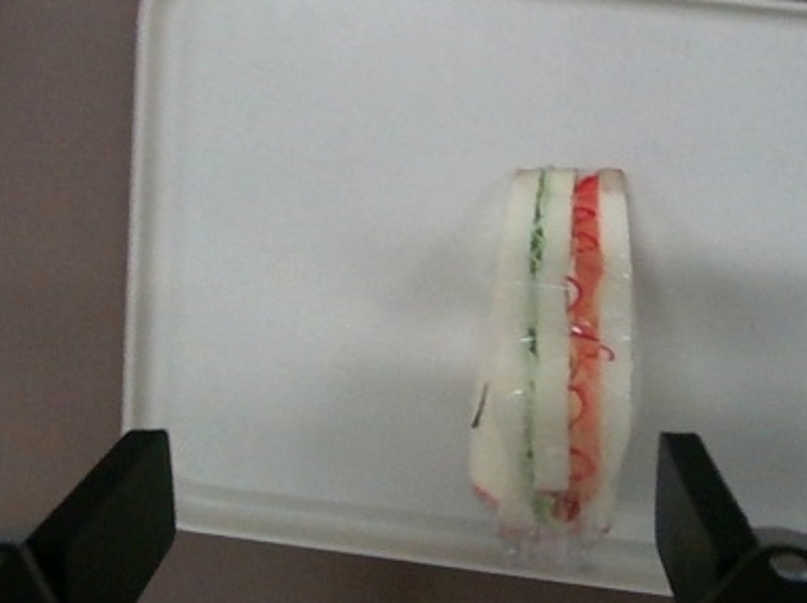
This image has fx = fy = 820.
Should the TCP slide left or right to align with the sandwich seen at (560, 348)?
Right, as far as I can tell.

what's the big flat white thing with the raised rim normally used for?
holding or carrying items

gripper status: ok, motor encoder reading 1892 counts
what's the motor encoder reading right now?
the motor encoder is reading 1892 counts.

For alignment with the tray seen at (310, 149), what lateral step should the arm take?
Looks like 6cm to the left.

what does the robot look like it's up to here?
it looks like it's picking up or placing a wrapped item on a flat surface.

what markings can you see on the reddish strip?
thin red curls and loops

